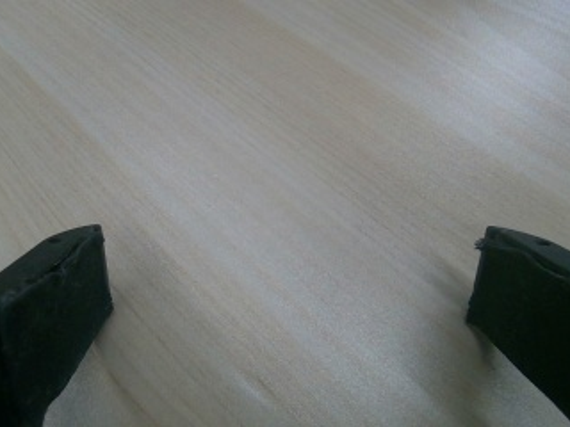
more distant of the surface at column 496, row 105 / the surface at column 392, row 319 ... surface at column 496, row 105
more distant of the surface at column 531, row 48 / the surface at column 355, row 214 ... surface at column 531, row 48
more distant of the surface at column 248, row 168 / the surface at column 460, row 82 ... surface at column 460, row 82
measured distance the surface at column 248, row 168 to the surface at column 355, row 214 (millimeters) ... 34
